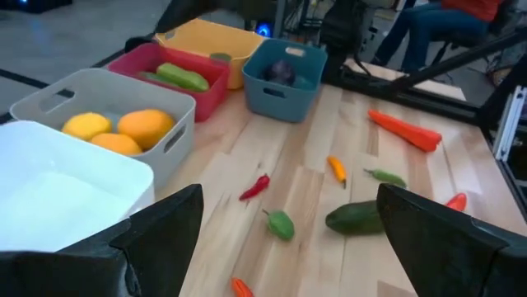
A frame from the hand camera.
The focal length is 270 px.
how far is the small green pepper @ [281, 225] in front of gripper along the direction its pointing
18.2 centimeters.

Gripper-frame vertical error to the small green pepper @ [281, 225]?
14.3 centimeters down.

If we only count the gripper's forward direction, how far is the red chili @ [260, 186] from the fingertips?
24.8 centimeters.

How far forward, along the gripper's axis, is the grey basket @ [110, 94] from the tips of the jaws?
33.9 centimeters.

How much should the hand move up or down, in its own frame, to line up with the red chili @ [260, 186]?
12.3 centimeters down.

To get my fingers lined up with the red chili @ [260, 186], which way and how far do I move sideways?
1.9 centimeters left.

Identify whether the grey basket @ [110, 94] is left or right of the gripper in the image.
Left.

